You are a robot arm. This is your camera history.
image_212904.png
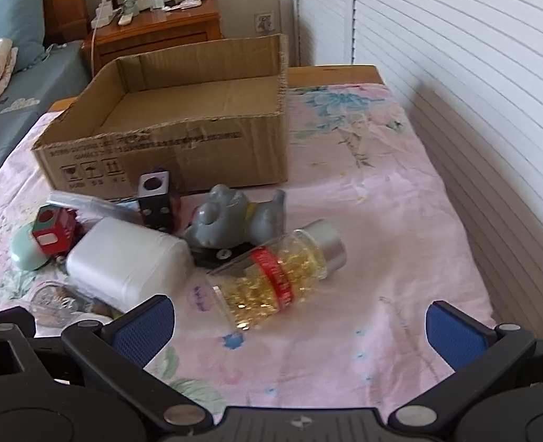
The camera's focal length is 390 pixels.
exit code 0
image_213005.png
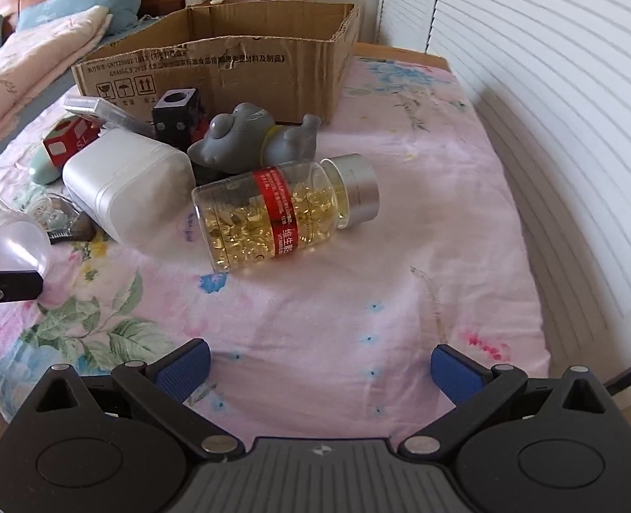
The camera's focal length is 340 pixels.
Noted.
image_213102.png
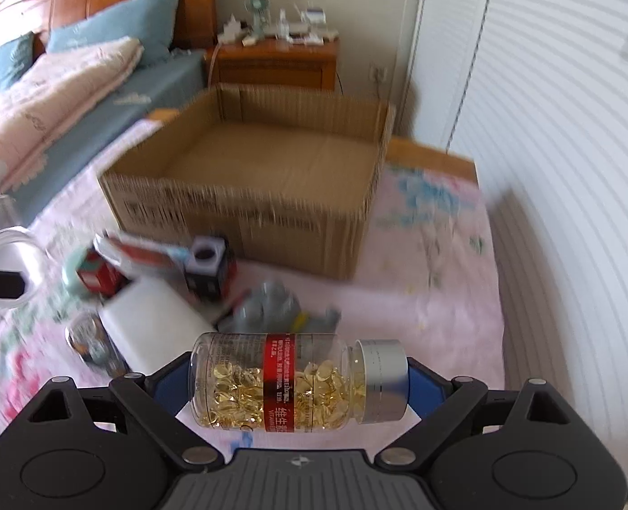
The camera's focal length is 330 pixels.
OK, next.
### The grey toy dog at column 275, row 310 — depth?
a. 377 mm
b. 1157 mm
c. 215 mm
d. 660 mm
c.

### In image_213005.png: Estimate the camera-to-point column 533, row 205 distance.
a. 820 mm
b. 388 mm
b.

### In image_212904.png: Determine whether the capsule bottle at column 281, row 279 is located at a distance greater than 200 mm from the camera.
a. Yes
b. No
a.

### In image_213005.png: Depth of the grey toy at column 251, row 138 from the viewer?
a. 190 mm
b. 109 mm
a.

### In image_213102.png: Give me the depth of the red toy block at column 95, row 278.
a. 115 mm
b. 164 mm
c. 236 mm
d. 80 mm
c.

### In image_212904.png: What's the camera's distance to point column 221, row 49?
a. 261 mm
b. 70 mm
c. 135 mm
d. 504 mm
d.

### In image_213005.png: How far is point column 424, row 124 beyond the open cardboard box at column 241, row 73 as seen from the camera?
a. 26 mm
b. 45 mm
b.

